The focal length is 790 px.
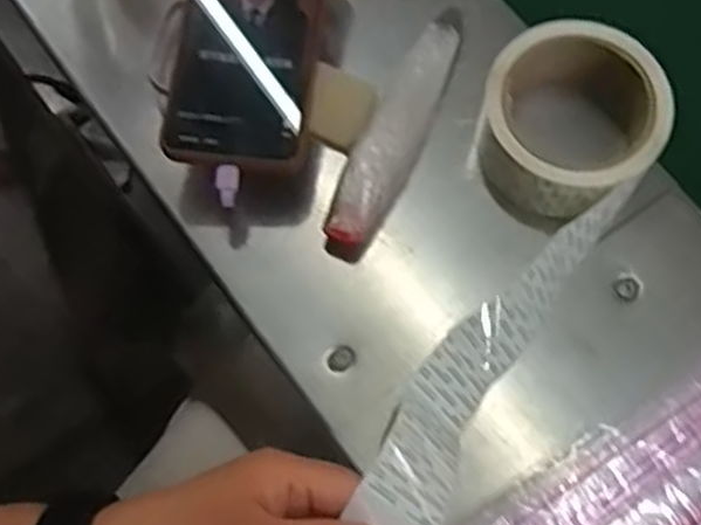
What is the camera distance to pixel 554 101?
1.558 ft

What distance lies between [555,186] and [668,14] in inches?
21.02

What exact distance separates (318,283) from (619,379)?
17.0 cm

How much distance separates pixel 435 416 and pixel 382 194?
127 millimetres

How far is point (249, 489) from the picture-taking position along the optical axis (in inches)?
12.19

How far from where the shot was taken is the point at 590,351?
42.3 cm

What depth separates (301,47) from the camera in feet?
1.449

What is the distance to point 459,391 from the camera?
0.391 m

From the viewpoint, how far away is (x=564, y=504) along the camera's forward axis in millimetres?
367

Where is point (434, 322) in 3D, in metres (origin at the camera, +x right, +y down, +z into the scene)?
(0.046, 0.033, 0.425)

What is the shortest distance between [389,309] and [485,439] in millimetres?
86

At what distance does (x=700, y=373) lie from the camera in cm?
38.7

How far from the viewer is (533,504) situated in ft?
1.203

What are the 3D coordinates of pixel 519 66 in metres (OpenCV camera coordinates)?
(0.093, -0.107, 0.443)

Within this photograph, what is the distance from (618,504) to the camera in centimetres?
36.8

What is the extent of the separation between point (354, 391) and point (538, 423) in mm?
98

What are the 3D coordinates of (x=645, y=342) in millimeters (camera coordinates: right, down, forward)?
(158, 43, 421)

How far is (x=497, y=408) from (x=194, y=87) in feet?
0.775
